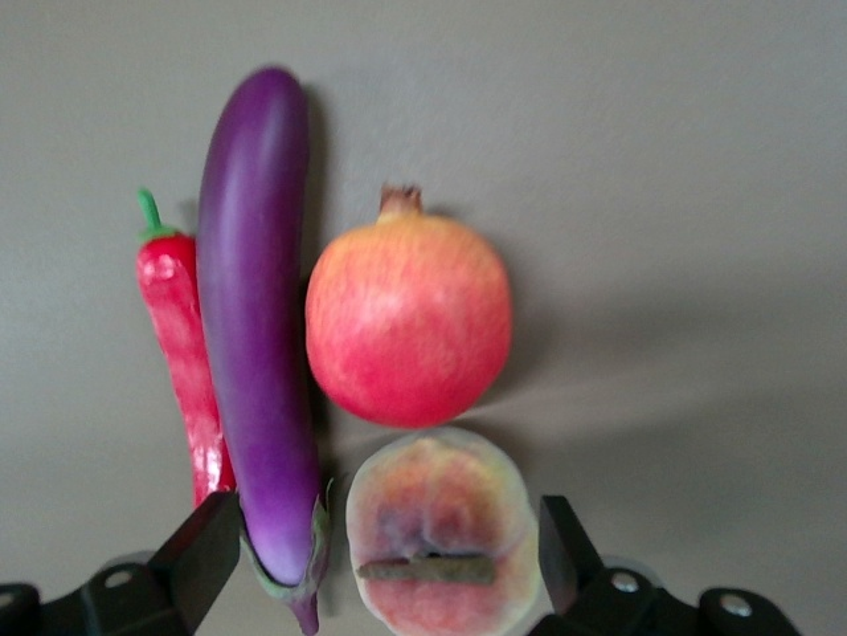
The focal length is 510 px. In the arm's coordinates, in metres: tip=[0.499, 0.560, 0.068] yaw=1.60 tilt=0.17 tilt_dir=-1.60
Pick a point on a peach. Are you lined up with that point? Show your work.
Peach: at (442, 526)
Spot straight below the gripper: (401, 488)
Gap right in the image: about 0.015 m
Gap up in the image: about -0.010 m
Image right, in the arm's axes = (cos(yaw), sin(yaw)) = (cos(1.60), sin(1.60)) = (-0.029, 1.000)
Image up, in the arm's axes = (-sin(yaw), cos(yaw)) = (-1.000, -0.029)
Move = gap right * image right + gap up * image up = 0.015 * (-0.029, 1.000) + (-0.010) * (-1.000, -0.029) = (0.010, 0.015) m
Target = tip + move = (0.499, 0.560) + (0.010, 0.015) = (0.509, 0.575) m
Length of the move = sqrt(0.010^2 + 0.015^2) = 0.018 m
Lined up (within 0.02 m)? 0.018 < 0.02, so yes
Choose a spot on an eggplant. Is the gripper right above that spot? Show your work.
Eggplant: at (257, 162)
Spot straight below the gripper: (401, 488)
Gap right in the image: about -0.058 m
Gap up in the image: about 0.116 m
Image right, in the arm's axes = (cos(yaw), sin(yaw)) = (cos(1.60), sin(1.60)) = (-0.029, 1.000)
Image up, in the arm's axes = (-sin(yaw), cos(yaw)) = (-1.000, -0.029)
Move = gap right * image right + gap up * image up = -0.058 * (-0.029, 1.000) + 0.116 * (-1.000, -0.029) = (-0.114, -0.061) m
Target = tip + move = (0.499, 0.560) + (-0.114, -0.061) = (0.385, 0.499) m
Length of the move = sqrt((-0.114)^2 + (-0.061)^2) = 0.129 m
Lined up (within 0.02 m)? 0.129 >= 0.02, so no
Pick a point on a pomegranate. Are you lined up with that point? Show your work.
Pomegranate: at (410, 298)
Spot straight below the gripper: (401, 488)
Gap right in the image: about 0.006 m
Gap up in the image: about 0.066 m
Image right, in the arm's axes = (cos(yaw), sin(yaw)) = (cos(1.60), sin(1.60)) = (-0.029, 1.000)
Image up, in the arm's axes = (-sin(yaw), cos(yaw)) = (-1.000, -0.029)
Move = gap right * image right + gap up * image up = 0.006 * (-0.029, 1.000) + 0.066 * (-1.000, -0.029) = (-0.066, 0.004) m
Target = tip + move = (0.499, 0.560) + (-0.066, 0.004) = (0.433, 0.564) m
Length of the move = sqrt((-0.066)^2 + 0.004^2) = 0.066 m
Lined up (within 0.02 m)? 0.066 >= 0.02, so no
